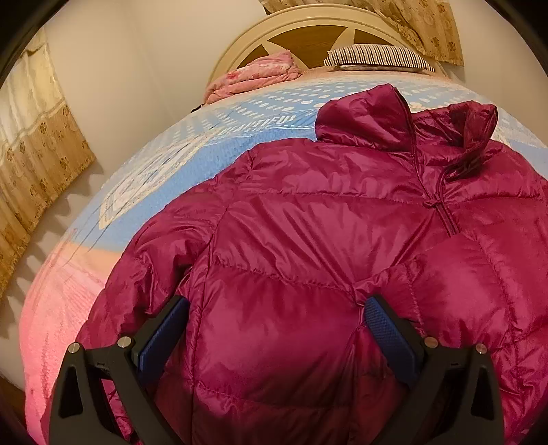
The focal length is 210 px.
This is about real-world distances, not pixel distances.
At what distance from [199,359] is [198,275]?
44mm

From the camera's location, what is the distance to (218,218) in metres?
0.13

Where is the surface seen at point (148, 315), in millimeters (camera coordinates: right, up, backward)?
(-71, -45, -96)

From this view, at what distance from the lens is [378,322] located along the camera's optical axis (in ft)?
0.27

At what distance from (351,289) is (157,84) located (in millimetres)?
2271

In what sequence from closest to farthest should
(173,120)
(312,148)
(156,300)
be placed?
(156,300) → (312,148) → (173,120)

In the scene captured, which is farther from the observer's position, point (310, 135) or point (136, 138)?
point (136, 138)

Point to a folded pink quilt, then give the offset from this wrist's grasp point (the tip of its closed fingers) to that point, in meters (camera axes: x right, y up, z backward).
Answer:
[253, 75], offset (-0.118, 0.890, -0.757)

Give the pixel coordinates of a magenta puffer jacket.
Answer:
(325, 212)

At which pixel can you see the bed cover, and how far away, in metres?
(171, 164), 0.366 metres

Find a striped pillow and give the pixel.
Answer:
(376, 58)

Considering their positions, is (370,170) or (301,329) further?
(370,170)

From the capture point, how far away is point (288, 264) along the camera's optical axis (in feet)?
0.34

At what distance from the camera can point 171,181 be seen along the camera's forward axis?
0.970 ft

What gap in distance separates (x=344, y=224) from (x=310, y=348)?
0.07 meters

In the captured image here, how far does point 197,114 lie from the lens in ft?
2.73

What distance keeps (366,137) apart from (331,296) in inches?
5.73

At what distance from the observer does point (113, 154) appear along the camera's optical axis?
46.36 inches

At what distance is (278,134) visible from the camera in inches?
11.73

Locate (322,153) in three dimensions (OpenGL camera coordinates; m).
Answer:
(0.037, 0.065, -0.156)

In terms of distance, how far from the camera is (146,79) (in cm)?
126.3

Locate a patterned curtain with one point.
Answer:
(41,144)

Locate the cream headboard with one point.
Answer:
(308, 30)
